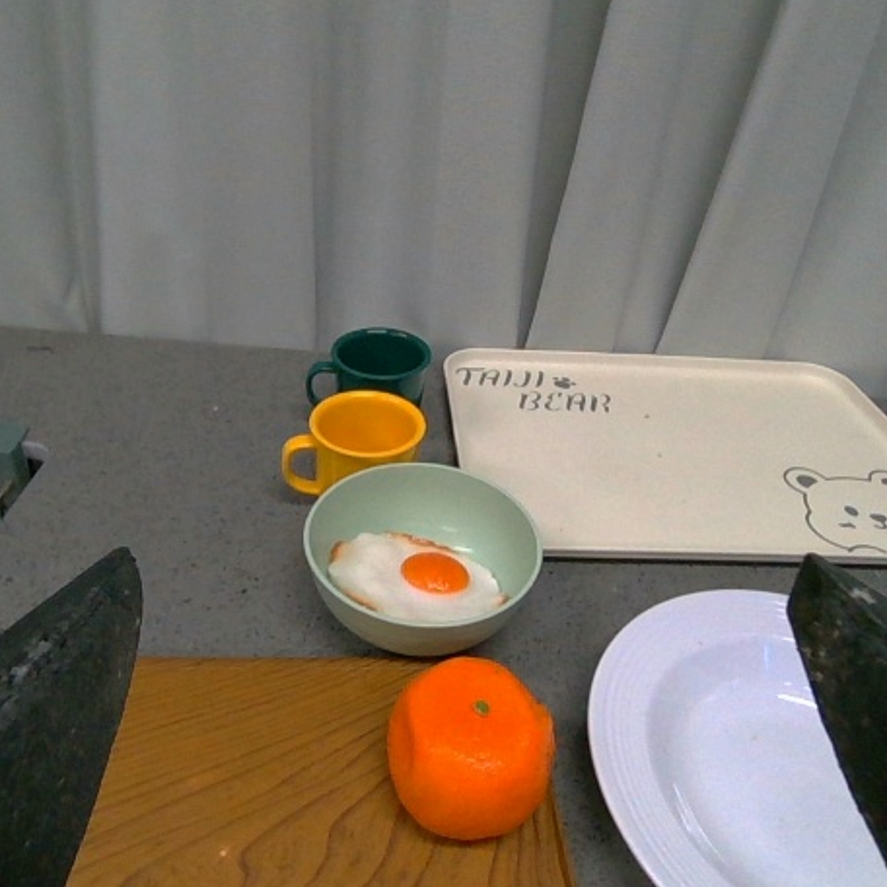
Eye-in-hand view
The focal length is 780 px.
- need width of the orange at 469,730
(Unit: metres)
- ~0.07 m
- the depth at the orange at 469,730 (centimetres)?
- ~32 cm
